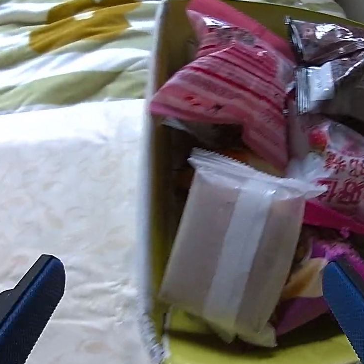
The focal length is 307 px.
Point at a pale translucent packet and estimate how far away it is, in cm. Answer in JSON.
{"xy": [235, 250], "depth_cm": 15.7}
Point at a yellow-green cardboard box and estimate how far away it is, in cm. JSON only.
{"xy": [146, 185], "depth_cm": 17.2}
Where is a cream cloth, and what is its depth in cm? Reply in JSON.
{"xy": [7, 215], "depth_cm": 26.9}
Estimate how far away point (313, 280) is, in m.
0.172
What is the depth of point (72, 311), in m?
0.238
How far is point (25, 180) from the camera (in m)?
0.289
